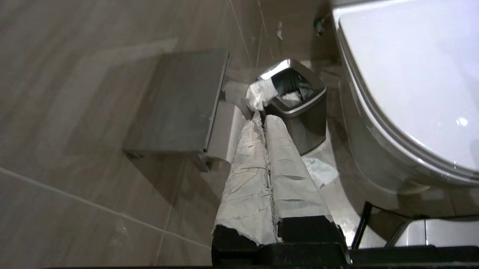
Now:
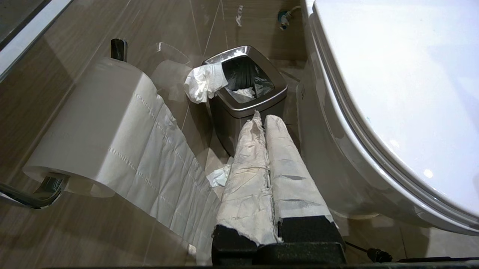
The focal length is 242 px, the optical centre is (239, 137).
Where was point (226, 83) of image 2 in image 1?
[276, 93]
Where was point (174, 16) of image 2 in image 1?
[234, 54]
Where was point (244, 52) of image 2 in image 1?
[288, 65]
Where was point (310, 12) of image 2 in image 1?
[337, 26]
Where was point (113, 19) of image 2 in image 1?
[207, 72]
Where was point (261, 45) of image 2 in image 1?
[302, 50]
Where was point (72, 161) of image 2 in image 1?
[215, 152]
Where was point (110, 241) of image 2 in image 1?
[217, 207]
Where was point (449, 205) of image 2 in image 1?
[450, 164]
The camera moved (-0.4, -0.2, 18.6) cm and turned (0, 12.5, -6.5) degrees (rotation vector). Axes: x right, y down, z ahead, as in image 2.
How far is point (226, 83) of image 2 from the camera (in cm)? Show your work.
In image 1: (276, 93)
Lens distortion: small
Corrected for the turn = (276, 93) rotated by (0, -12.5, 6.5) degrees = (228, 95)
Parallax in y = 95 - 83 = 12 px
Pixels from centre = 95 - 137 = -42 px
Depth = (focal length * move down - pixels from centre * move ahead) / parallax = (242 * (-0.2) - (-42) * 18.6) / 12 = (-48.4 - (-781.2)) / 12 = 732.8 / 12 = 61.1 cm
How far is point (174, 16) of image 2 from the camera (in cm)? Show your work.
In image 1: (234, 54)
Lens distortion: small
Corrected for the turn = (234, 54) rotated by (0, -12.5, 6.5) degrees = (190, 49)
Parallax in y = 49 - 16 = 33 px
Pixels from centre = 49 - 137 = -88 px
Depth = (focal length * move down - pixels from centre * move ahead) / parallax = (242 * (-0.2) - (-88) * 18.6) / 33 = (-48.4 - (-1636.8)) / 33 = 1588.4 / 33 = 48.1 cm
